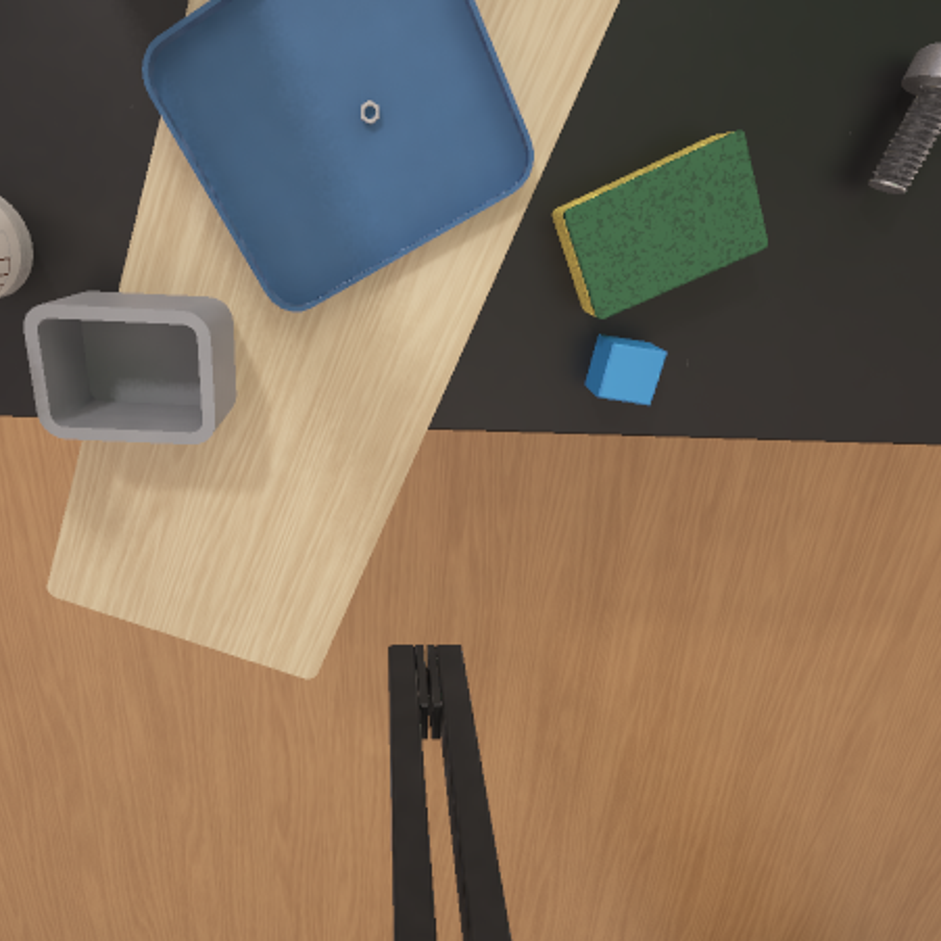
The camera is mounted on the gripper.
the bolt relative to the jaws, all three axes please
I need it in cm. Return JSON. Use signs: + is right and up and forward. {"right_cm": 27.1, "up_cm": 12.8, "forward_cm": 27.5}
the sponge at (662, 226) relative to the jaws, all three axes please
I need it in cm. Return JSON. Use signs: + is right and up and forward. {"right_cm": 14.0, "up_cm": 6.9, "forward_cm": 26.5}
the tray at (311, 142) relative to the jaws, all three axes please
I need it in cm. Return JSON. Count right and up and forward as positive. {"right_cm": -4.6, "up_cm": 10.9, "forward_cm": 29.9}
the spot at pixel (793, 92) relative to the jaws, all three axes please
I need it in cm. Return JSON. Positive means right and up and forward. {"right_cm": 21.3, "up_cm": 13.3, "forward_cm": 30.1}
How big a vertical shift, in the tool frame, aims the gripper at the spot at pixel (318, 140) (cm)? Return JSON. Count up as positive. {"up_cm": 11.0}
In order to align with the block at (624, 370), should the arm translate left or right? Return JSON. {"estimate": "right"}
